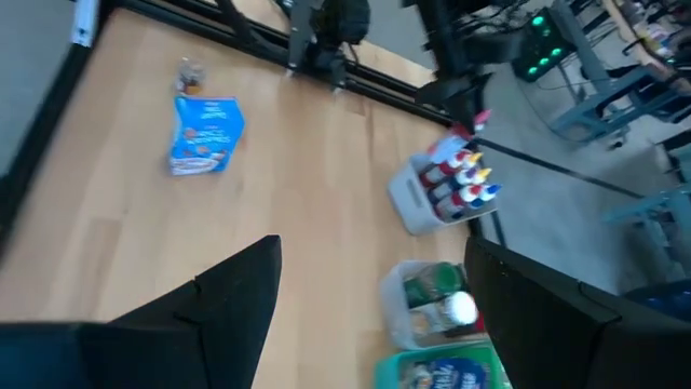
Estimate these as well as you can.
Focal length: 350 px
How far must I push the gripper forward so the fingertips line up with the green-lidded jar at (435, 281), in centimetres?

Approx. 32.8 centimetres

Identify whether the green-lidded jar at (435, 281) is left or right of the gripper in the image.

Right

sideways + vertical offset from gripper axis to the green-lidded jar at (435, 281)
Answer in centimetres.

Right 11.9 centimetres; down 24.0 centimetres

